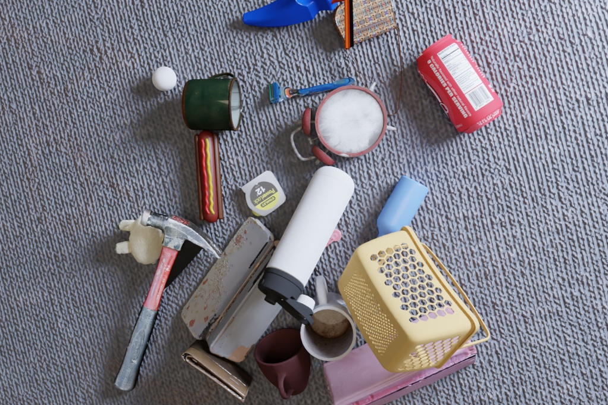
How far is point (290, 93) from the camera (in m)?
0.882
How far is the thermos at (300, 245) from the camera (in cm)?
83.5
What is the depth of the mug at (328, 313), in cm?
86.4
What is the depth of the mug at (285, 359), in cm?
87.6
